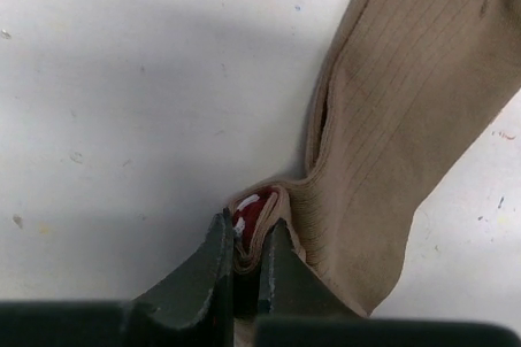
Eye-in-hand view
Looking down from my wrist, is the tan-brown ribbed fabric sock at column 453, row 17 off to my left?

No

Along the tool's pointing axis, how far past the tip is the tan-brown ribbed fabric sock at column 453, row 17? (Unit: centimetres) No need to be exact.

About 8 cm, forward only.

